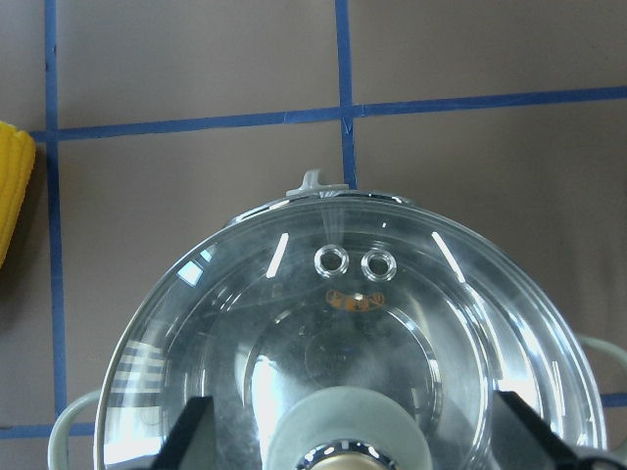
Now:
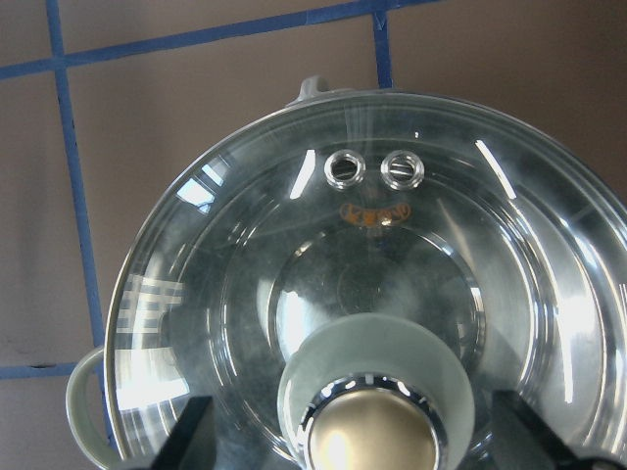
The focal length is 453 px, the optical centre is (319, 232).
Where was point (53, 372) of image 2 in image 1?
[8, 434]
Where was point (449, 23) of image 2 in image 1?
[405, 133]
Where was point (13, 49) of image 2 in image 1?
[8, 120]
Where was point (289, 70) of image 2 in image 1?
[266, 161]
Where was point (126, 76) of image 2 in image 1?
[115, 154]
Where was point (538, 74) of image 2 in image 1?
[477, 181]
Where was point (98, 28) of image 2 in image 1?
[93, 109]
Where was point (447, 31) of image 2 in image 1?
[403, 139]
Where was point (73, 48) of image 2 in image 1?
[67, 124]
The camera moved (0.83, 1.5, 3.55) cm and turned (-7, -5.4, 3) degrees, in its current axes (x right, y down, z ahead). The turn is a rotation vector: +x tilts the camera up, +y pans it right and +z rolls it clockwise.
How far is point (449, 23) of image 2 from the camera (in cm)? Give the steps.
In image 1: (405, 133)
Lens distortion: small
Corrected for the turn = (405, 133) rotated by (7, 5.4, -3) degrees = (447, 64)
Parallax in y = 64 - 23 = 41 px
Pixels from centre = 64 - 232 = -168 px
Depth = (focal length × move down - pixels from centre × move ahead) / parallax = (453 × 1.5 - (-168) × 3.55) / 41 = (679.5 - (-596.4)) / 41 = 1275.9 / 41 = 31.1 cm
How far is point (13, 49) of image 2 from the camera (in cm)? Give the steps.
In image 1: (8, 120)
Lens distortion: small
Corrected for the turn = (8, 120) rotated by (7, 5.4, -3) degrees = (51, 83)
Parallax in x = 51 - 13 = 38 px
Pixels from centre = 51 - 319 = -268 px
Depth = (focal length × move right - pixels from centre × move ahead) / parallax = (453 × 0.83 - (-268) × 3.55) / 38 = (375.99 - (-951.4)) / 38 = 1327.39 / 38 = 34.9 cm
